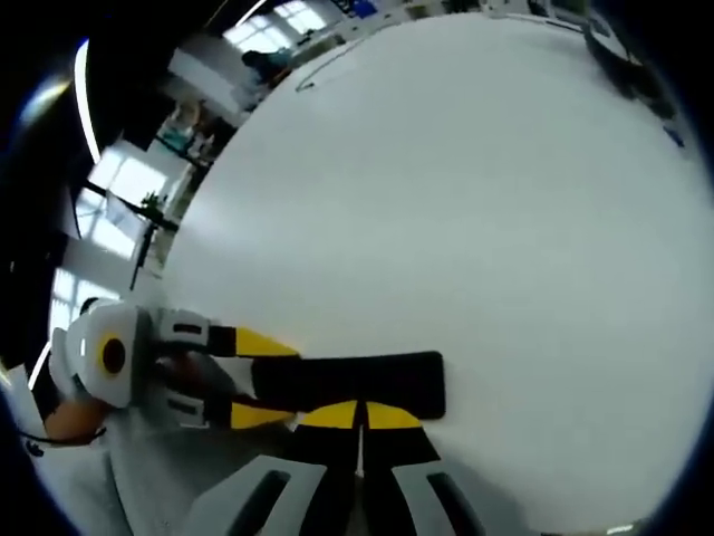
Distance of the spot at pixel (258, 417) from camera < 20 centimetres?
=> yes
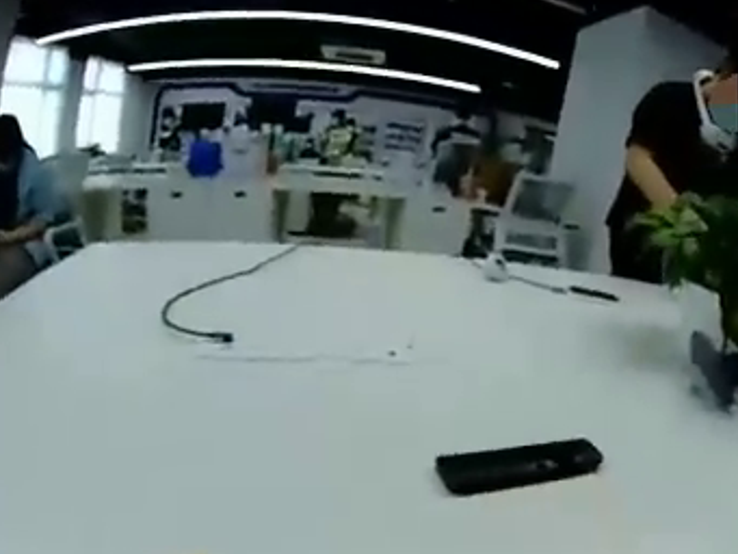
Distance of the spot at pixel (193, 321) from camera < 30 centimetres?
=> no
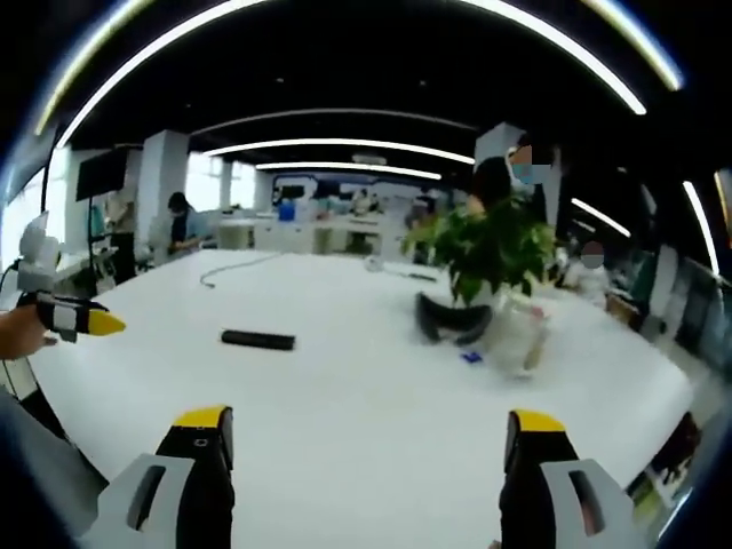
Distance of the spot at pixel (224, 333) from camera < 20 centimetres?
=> no
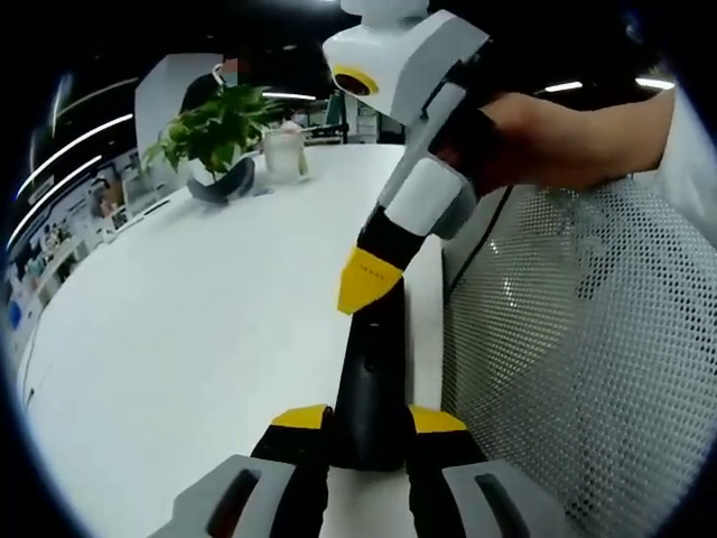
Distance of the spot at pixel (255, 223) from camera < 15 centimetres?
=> no
